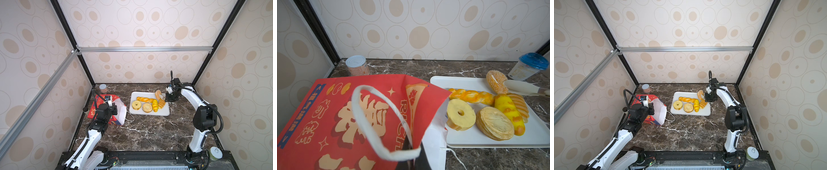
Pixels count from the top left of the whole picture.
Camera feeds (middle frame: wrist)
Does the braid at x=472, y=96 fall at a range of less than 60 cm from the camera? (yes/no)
Yes.
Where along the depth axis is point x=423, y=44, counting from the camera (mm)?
516
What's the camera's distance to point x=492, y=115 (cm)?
29.2
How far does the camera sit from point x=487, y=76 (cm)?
41.3
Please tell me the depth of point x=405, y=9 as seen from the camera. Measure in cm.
40.1
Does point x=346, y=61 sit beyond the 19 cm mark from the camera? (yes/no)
Yes.
